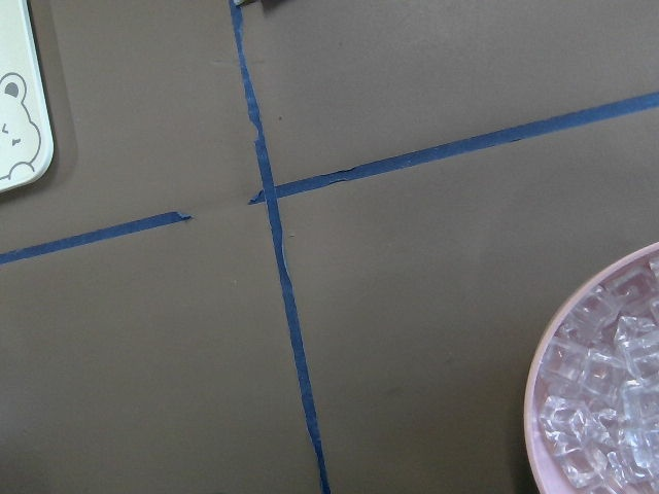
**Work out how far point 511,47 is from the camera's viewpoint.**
About 34.1 centimeters.

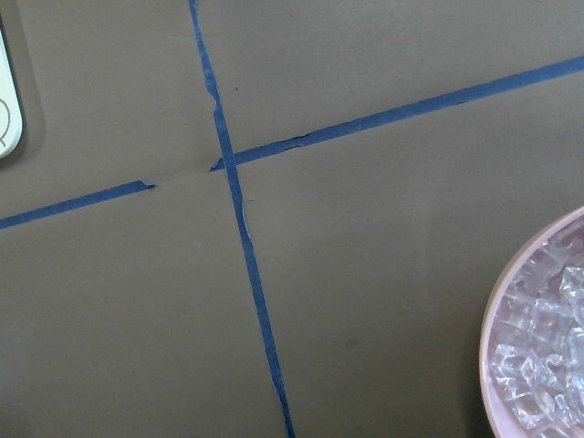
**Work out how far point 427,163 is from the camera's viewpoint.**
About 32.6 centimeters.

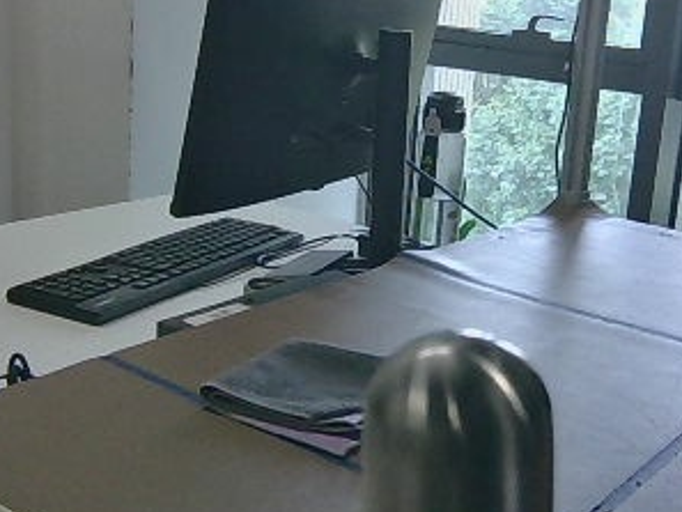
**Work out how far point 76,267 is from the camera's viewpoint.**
About 132.9 centimeters.

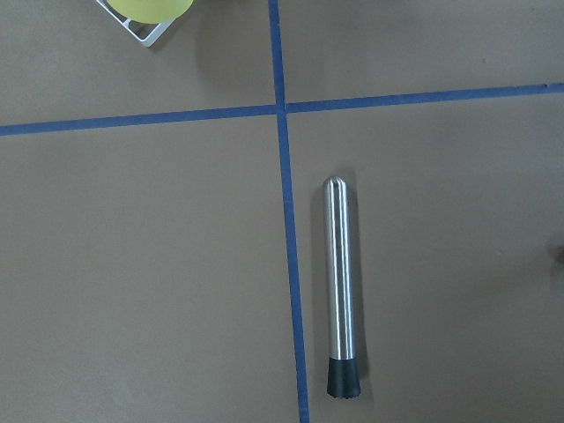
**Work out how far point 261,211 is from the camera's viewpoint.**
About 41.0 centimeters.

